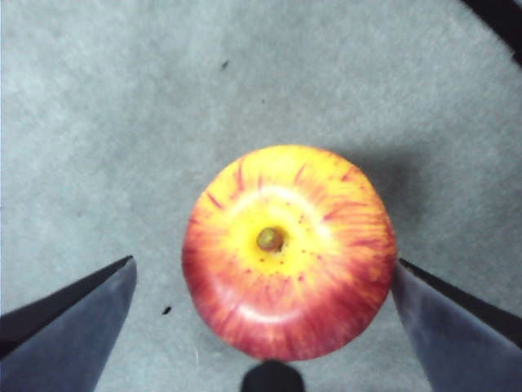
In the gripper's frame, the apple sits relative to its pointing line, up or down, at 2.0 cm up.
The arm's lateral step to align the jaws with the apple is 0.6 cm to the right.
